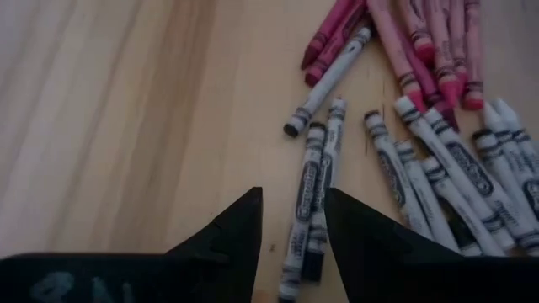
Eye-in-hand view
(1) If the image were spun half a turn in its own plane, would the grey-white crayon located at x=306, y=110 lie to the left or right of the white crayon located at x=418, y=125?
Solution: Right.
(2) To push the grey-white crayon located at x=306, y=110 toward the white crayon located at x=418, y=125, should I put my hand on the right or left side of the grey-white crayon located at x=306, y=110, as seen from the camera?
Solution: Left.
